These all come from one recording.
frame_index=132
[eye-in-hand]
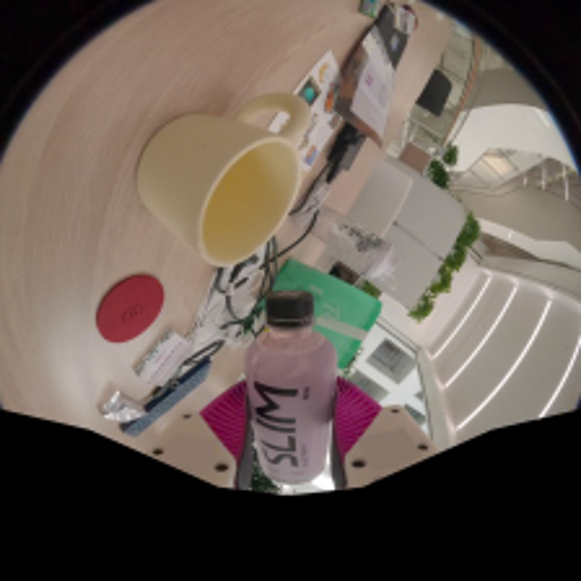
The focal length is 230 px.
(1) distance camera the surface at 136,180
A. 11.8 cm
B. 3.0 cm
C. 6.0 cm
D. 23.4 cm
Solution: A
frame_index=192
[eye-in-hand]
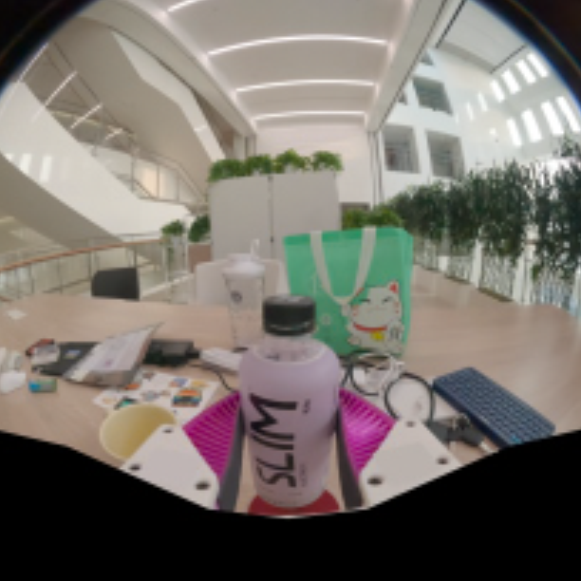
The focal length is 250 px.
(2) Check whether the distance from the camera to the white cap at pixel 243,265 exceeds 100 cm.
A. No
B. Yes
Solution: A
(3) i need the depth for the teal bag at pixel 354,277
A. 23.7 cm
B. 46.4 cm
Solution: B
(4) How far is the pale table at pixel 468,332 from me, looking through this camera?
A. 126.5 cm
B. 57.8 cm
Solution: B
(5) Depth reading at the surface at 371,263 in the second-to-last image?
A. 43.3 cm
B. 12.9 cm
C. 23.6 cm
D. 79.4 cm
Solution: A
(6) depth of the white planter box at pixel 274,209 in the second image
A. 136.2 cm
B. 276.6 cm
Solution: B
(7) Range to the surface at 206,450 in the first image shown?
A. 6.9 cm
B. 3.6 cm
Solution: A
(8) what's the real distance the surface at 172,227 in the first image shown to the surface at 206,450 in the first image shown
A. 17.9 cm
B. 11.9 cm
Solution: B
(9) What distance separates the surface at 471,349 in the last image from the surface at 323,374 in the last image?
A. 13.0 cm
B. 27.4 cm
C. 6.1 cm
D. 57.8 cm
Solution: D
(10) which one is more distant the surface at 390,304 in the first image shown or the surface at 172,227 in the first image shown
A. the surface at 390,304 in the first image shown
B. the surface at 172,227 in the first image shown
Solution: A
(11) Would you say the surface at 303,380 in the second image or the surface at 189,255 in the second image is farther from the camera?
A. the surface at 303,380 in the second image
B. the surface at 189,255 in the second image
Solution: B
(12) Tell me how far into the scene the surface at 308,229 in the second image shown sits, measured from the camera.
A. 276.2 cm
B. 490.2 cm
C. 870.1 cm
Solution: A
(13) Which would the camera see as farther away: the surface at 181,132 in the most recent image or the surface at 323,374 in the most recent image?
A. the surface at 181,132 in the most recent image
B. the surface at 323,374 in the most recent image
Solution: A
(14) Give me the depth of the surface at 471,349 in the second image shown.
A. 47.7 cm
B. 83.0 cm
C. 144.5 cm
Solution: A
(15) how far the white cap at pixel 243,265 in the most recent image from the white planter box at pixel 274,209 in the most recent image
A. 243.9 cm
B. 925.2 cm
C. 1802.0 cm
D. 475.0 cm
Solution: A
